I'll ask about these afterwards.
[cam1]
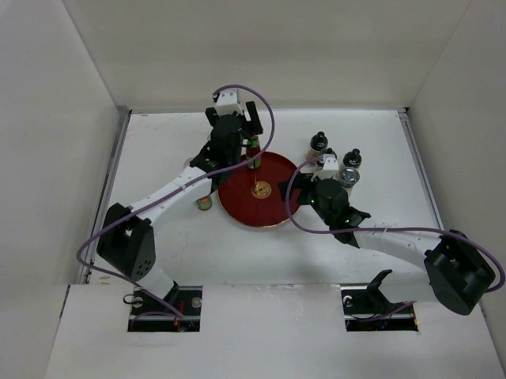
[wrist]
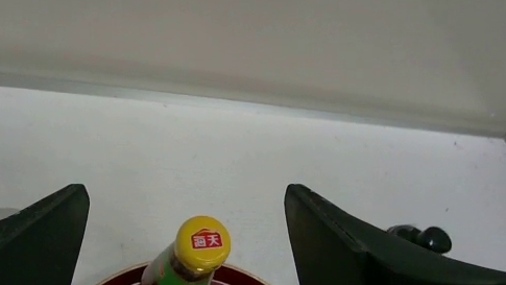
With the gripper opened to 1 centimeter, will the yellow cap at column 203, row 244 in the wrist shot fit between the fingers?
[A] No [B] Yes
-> A
